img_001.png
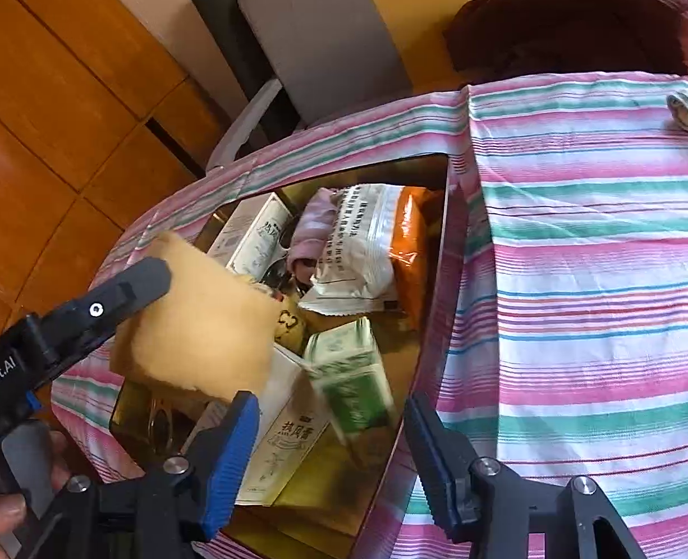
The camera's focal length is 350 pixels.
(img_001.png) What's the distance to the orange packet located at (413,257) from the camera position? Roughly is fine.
~8 inches
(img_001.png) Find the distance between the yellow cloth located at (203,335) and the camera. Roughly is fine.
~6 inches
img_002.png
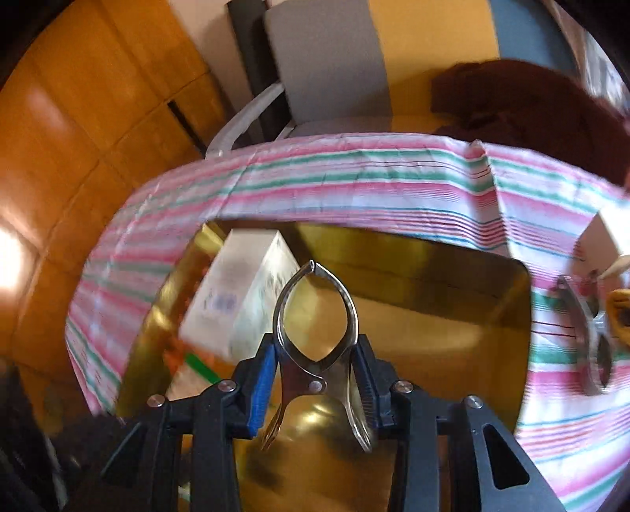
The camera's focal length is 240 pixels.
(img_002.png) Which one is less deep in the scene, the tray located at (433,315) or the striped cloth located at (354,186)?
the tray
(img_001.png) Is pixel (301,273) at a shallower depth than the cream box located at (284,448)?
no
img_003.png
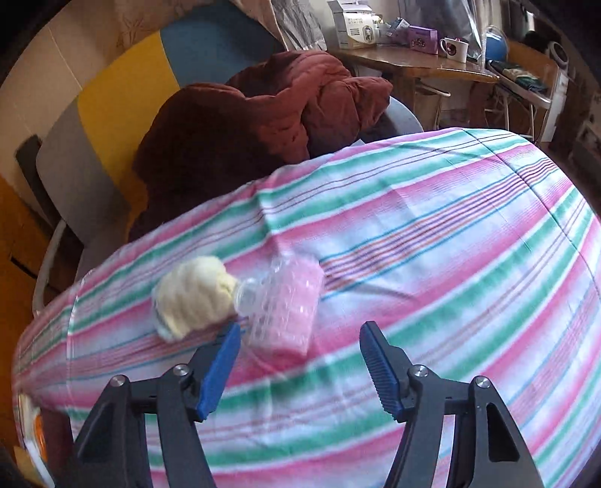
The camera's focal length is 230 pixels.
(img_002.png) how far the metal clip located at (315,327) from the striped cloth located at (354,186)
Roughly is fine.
~6 inches
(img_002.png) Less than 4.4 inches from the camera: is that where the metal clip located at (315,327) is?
no
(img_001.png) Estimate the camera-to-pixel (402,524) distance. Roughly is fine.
~6 inches
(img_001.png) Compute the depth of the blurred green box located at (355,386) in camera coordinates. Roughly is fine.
~6 inches
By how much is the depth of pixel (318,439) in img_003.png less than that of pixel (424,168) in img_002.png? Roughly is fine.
4 inches
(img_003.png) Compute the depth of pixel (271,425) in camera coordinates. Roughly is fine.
~5 inches
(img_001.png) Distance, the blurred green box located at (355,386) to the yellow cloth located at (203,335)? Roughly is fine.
~3 inches
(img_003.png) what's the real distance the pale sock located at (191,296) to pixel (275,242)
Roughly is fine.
~3 inches
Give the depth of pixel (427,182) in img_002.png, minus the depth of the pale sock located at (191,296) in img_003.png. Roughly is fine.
3 inches
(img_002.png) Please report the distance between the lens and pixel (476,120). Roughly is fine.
~16 inches
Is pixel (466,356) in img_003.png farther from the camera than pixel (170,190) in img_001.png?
no
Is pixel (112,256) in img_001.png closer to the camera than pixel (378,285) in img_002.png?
no
